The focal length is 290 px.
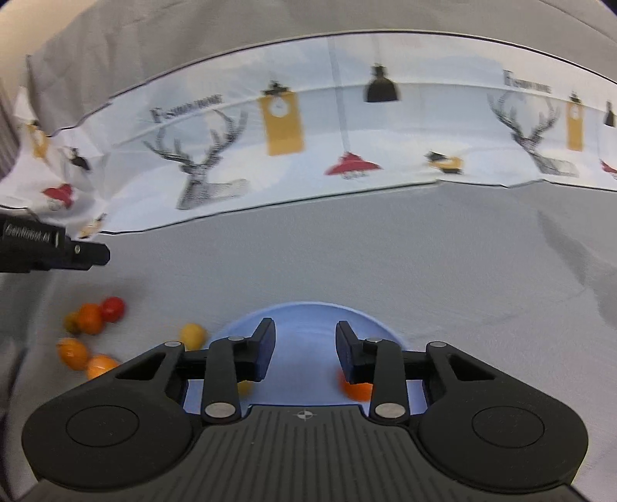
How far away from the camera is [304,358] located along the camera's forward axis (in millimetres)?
233

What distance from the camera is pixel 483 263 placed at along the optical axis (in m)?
0.27

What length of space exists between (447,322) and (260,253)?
0.21 m

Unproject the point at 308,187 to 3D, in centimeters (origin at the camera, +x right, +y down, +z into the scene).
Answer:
(0.1, -9.8, 38.9)

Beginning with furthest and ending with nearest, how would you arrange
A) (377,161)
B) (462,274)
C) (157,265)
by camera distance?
(377,161), (157,265), (462,274)

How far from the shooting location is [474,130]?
405 mm

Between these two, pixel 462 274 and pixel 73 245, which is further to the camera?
pixel 462 274

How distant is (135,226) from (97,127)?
0.23 m

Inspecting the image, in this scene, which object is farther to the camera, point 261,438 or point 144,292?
point 144,292

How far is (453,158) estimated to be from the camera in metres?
0.37

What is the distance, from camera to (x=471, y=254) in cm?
27.7

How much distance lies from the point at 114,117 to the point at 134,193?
15.1 centimetres

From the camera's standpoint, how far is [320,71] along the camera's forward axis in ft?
1.24

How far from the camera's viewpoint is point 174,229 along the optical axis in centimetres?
37.7

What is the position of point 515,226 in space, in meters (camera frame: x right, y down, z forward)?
(0.258, -0.041, 0.288)

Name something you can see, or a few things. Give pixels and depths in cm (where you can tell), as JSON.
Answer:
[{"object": "light blue plate", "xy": [308, 314], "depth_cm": 24.4}, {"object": "orange fruit", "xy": [356, 390], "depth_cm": 19.6}, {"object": "yellow fruit", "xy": [245, 387]}, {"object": "grey table cover", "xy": [385, 251], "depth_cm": 29.9}, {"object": "red fruit", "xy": [113, 308], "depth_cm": 27.7}]

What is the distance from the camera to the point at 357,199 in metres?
0.36

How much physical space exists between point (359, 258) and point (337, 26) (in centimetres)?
35.5
